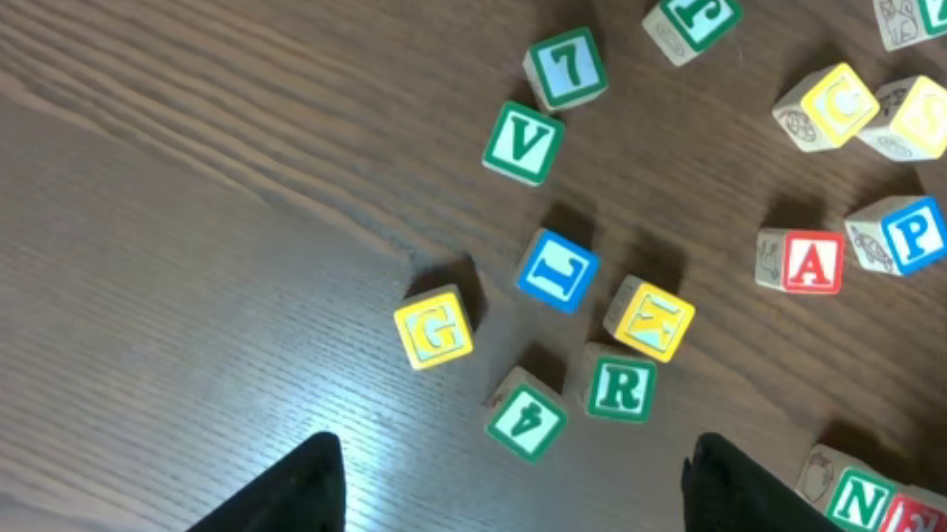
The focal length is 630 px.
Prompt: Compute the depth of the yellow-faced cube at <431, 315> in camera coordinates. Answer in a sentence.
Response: It's 0.290 m away.

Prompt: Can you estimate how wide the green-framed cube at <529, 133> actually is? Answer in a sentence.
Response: I'd estimate 0.030 m.

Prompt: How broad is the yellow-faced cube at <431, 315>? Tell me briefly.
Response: The yellow-faced cube at <431, 315>: about 0.030 m.

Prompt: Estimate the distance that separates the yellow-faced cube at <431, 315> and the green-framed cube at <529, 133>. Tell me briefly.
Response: Just about 0.095 m.

